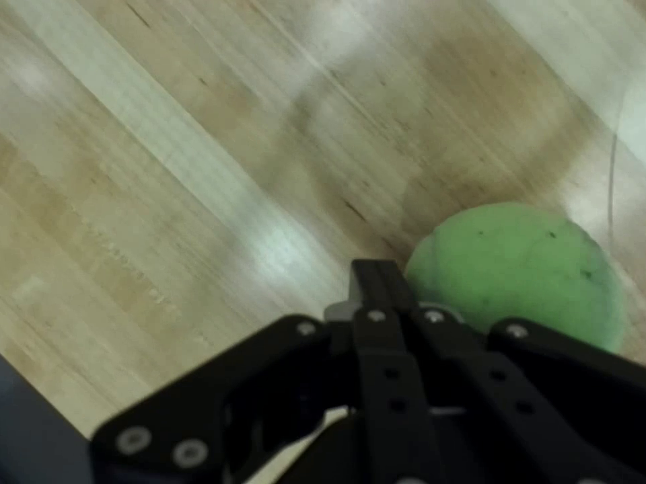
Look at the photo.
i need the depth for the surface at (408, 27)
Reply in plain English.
In camera coordinates, the surface at (408, 27) has a depth of 0.179 m.
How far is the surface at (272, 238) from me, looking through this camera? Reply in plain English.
The surface at (272, 238) has a depth from the camera of 0.220 m.
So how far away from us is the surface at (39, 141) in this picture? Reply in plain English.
In camera coordinates, the surface at (39, 141) has a depth of 0.232 m.
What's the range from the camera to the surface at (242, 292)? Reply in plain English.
The surface at (242, 292) appears at a camera distance of 0.233 m.
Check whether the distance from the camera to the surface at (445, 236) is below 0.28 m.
Yes
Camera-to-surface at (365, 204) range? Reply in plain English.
Seen from the camera, the surface at (365, 204) lies at a depth of 0.204 m.
